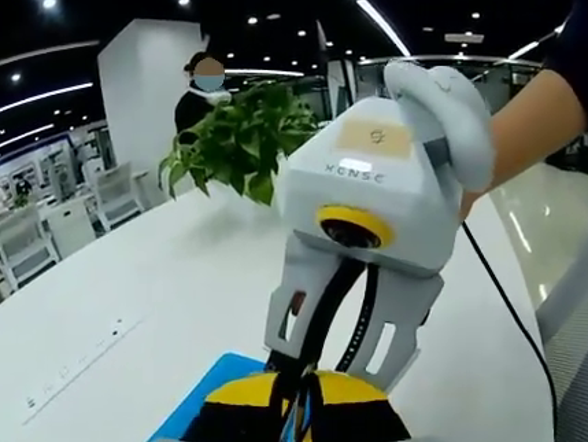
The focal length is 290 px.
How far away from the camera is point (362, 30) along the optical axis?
4383mm

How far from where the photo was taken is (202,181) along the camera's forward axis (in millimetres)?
709

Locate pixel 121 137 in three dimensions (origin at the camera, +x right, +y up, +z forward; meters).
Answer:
(-2.144, 1.077, 3.050)

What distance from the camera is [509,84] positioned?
4319 mm

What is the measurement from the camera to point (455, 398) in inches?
8.32

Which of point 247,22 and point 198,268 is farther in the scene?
point 247,22

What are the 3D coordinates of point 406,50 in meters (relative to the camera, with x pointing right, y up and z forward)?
(2.262, 3.520, 4.833)

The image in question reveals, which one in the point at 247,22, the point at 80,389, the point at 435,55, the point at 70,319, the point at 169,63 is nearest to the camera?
the point at 80,389

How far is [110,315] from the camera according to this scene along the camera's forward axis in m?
0.43

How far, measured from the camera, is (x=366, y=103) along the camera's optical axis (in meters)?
0.10

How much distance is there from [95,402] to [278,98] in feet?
2.33

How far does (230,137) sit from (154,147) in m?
2.75

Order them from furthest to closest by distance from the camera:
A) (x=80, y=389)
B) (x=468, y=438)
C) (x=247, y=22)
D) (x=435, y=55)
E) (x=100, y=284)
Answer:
(x=435, y=55)
(x=247, y=22)
(x=100, y=284)
(x=80, y=389)
(x=468, y=438)

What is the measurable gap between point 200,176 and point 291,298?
61.1cm

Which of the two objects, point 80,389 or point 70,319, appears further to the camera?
point 70,319

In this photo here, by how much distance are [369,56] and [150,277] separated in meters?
5.91

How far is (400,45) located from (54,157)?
6.93 metres

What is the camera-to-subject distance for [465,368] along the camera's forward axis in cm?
24.1

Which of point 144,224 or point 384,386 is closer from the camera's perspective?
point 384,386

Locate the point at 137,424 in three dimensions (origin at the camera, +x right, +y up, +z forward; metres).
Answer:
(-0.174, -0.220, 0.224)

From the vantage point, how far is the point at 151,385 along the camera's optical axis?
28.1 cm

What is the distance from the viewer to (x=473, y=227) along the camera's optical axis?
534 mm

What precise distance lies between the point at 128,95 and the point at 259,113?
10.075 ft
